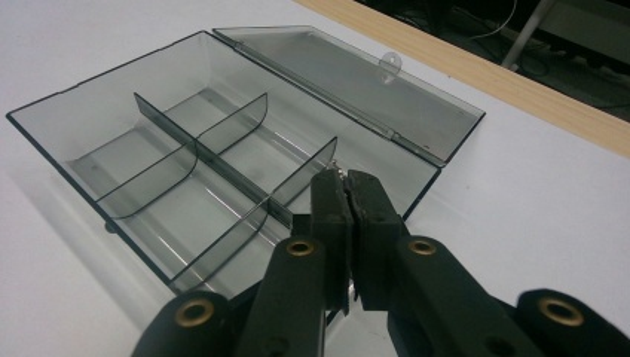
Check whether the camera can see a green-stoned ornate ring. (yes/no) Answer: no
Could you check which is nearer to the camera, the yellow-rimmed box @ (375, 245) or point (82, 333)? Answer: I can't answer that: there isn't a yellow-rimmed box in the photo.
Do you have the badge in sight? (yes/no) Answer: no
